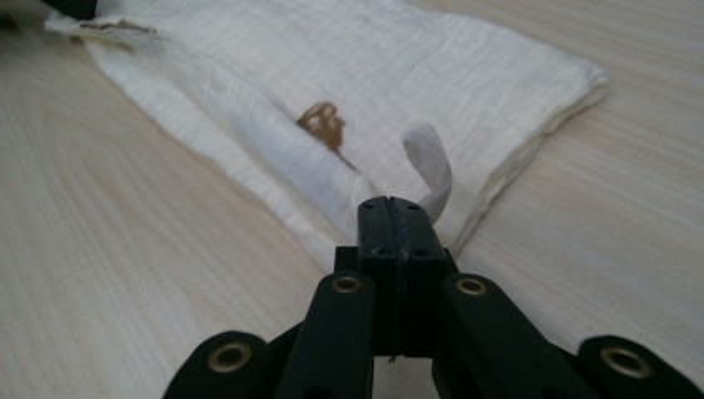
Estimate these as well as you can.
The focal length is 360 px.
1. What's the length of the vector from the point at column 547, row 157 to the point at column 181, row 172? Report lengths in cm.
15.5
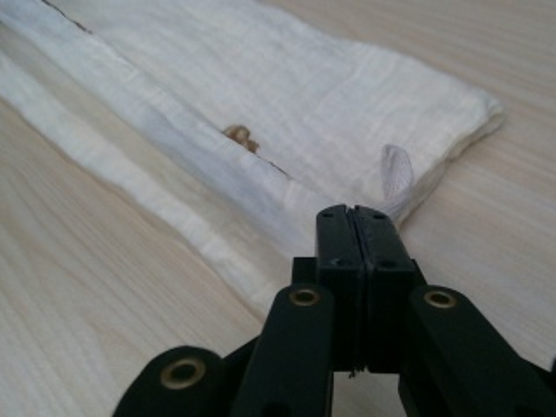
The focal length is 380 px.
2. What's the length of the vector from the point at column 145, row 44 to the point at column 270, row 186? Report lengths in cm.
14.1
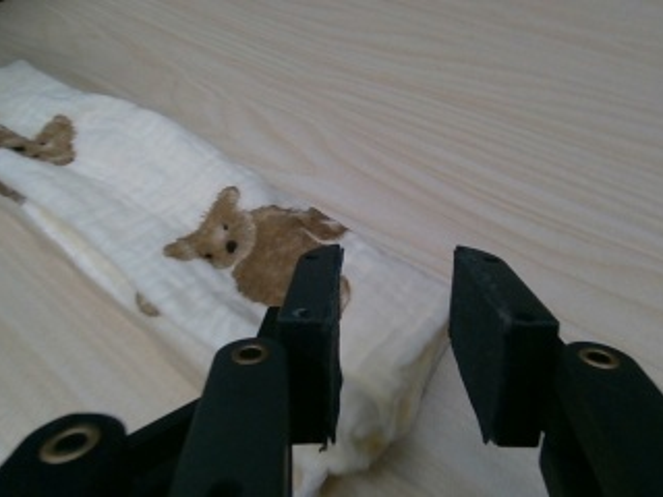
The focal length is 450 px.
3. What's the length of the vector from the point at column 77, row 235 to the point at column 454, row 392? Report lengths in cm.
15.8
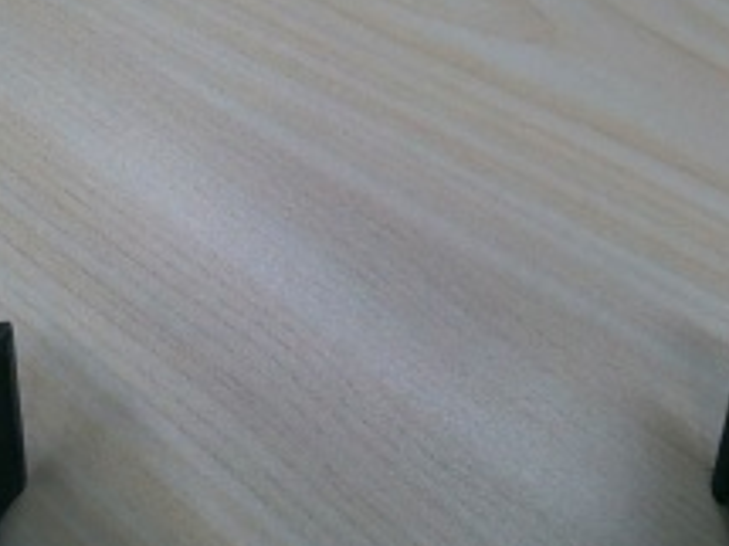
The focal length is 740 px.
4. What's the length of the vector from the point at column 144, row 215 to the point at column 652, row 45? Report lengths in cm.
9.7
